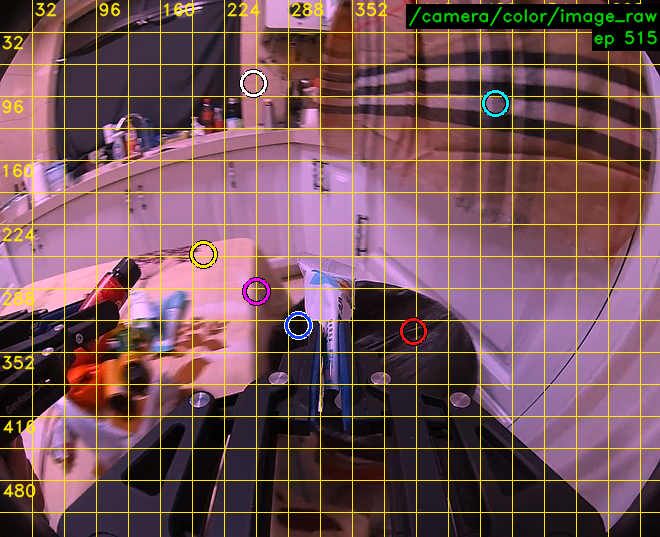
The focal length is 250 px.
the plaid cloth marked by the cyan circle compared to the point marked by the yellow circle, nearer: the plaid cloth marked by the cyan circle
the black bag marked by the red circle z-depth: 37.6 cm
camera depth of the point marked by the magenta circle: 30.0 cm
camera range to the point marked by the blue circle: 37.6 cm
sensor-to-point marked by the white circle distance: 124.7 cm
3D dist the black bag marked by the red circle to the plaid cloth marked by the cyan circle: 33.8 cm
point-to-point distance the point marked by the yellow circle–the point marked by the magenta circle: 14.5 cm
